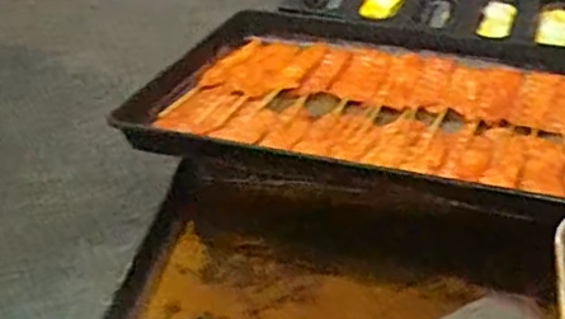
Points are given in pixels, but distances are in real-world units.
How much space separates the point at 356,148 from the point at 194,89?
27.3cm

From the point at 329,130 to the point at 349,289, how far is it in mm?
233

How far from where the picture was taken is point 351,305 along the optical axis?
0.81 meters

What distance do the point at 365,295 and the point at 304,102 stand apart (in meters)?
0.33

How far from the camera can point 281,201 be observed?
36.34 inches

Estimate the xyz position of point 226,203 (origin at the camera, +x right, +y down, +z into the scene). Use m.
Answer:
(-0.067, 0.054, 0.942)

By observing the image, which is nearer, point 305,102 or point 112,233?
point 305,102

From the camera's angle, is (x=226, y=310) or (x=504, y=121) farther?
(x=504, y=121)

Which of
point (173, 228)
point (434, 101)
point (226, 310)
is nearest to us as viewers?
point (226, 310)

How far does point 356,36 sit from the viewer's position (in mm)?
1188

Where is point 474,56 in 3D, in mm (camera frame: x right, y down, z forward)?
(301, -161, 1131)

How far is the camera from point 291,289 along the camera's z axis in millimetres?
832

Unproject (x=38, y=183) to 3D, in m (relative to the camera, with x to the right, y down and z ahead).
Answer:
(-0.644, 0.061, 2.094)

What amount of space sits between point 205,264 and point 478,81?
48.4cm

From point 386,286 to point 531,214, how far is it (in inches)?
7.04

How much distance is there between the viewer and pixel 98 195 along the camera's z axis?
202.9cm

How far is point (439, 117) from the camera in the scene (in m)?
0.99

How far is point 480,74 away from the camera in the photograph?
1.09 meters

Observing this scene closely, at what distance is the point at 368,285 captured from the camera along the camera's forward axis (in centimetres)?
83.2

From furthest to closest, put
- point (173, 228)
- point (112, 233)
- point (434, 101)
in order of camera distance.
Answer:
point (112, 233) > point (434, 101) > point (173, 228)

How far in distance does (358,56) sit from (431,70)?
11.6cm

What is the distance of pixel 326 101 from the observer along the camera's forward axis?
1.04m
